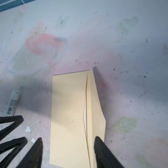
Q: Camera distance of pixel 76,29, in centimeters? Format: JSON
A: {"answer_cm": 29.4}
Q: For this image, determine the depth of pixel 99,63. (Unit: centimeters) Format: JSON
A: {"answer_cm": 25.3}
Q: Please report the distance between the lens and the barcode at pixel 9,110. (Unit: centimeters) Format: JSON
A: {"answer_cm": 26.7}
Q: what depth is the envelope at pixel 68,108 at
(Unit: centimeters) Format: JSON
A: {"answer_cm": 24.5}
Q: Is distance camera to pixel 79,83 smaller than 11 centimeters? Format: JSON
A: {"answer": false}
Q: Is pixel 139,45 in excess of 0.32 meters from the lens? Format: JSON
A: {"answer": false}
